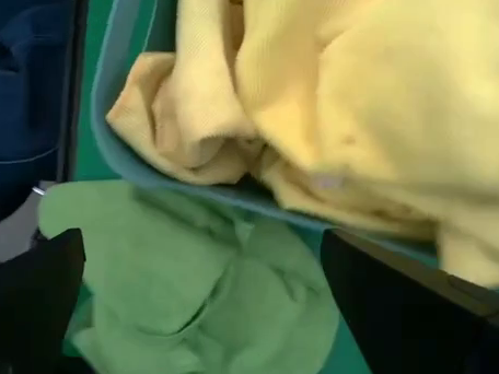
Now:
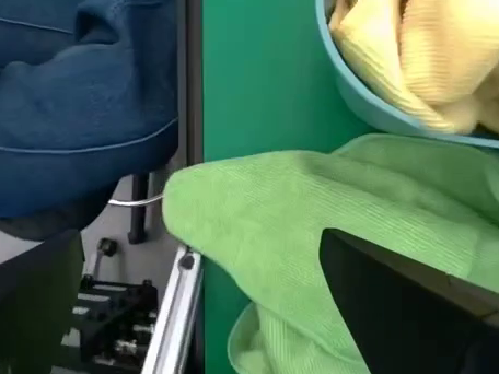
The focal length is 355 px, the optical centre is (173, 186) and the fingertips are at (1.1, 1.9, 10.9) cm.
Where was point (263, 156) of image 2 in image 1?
[111, 182]
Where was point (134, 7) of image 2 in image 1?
[34, 47]
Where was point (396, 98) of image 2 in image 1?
[152, 162]
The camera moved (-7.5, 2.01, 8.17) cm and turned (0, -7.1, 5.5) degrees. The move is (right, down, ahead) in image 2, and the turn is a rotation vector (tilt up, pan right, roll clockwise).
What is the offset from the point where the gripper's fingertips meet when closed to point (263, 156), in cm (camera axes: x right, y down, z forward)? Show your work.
Match in image 1: (111, 182)
Lens distortion: small
With the camera's turn undone = (111, 182) rotated by (0, 7.1, -5.5) degrees = (155, 186)
Disparity in x = 155 − 263 = -108 px
Pixels from centre = 155 − 173 = -18 px
Depth = (focal length × move right − pixels from centre × move ahead) / disparity = (355 × (-7.5) − (-18) × 8.17) / (-108) = (-2662.5 − (-147.06)) / (-108) = -2515.44 / (-108) = 23.3 cm
Right of the camera = (x − centre x) × depth / focal length = (263 − 173) × 23.3 / 355 = 5.9 cm
Down from the camera = (y − centre y) × depth / focal length = (156 − 186) × 23.3 / 355 = -2.0 cm
Offset = (right, down, depth) − fingertips = (5.9, -2.0, 23.3) − (1.1, 1.9, 10.9) = (4.8, -3.9, 12.4) cm
Would the fingertips close on that exact spot? no
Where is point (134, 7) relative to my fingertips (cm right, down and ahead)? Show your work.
Match in image 1: (34, 47)
Lens distortion: small
With the camera's turn undone = (34, 47) rotated by (0, 7.1, -5.5) degrees = (71, 64)
Disparity in x = 71 − 134 = -63 px
Pixels from centre = 71 − 173 = -102 px
Depth = (focal length × move right − pixels from centre × move ahead) / disparity = (355 × (-7.5) − (-102) × 8.17) / (-63) = (-2662.5 − (-833.34)) / (-63) = -1829.16 / (-63) = 29.0 cm
Right of the camera ≈ -3.2 cm
Down from the camera ≈ -14.8 cm
Offset = (right, down, depth) − fingertips = (-3.2, -14.8, 29.0) − (1.1, 1.9, 10.9) = (-4.3, -16.7, 18.1) cm
Would the fingertips close on that exact spot? no
